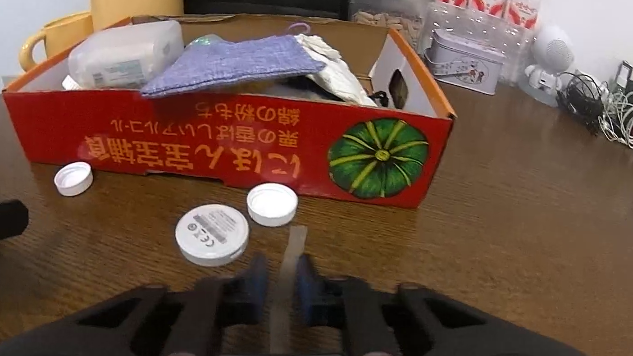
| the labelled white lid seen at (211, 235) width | 1.6 inches. |
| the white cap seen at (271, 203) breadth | 1.2 inches. |
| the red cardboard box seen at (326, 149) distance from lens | 7.5 inches. |
